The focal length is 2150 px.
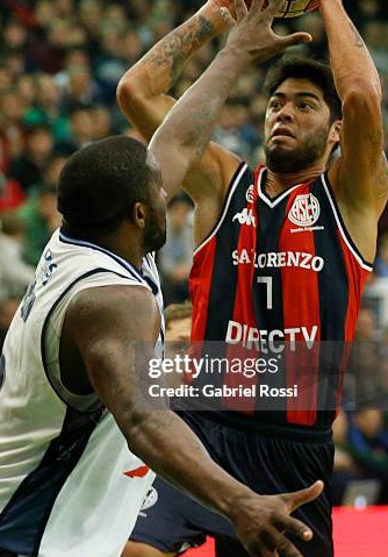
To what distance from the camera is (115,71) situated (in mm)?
22853

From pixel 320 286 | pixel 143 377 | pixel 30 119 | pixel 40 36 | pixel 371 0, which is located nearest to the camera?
pixel 143 377

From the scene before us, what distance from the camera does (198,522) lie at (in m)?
7.39

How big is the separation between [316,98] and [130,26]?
1687 centimetres

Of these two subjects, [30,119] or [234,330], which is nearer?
[234,330]

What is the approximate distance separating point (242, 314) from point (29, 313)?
6.77ft

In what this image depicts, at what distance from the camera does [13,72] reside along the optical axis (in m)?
20.9

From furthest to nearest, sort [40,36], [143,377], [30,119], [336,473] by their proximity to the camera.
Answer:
[40,36] > [30,119] > [336,473] > [143,377]

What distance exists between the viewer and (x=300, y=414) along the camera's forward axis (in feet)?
24.6

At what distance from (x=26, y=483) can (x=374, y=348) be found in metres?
10.8

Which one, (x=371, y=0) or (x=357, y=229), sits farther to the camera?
(x=371, y=0)

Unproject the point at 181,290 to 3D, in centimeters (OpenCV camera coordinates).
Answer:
(-9, 9, 1604)

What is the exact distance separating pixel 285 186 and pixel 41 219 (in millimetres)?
8279

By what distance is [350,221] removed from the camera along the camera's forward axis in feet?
25.1

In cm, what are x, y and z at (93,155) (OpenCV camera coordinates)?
(-26, -32, 565)

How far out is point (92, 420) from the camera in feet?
18.6

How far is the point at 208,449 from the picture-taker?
7504 millimetres

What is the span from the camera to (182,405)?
7.78 m

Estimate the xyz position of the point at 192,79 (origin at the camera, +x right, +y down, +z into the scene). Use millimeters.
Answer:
(-18, -2044, 22150)

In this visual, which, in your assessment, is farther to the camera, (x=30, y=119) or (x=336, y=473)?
(x=30, y=119)

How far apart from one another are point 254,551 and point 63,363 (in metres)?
0.96

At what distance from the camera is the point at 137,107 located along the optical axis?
806cm

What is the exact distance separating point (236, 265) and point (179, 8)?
62.5 feet
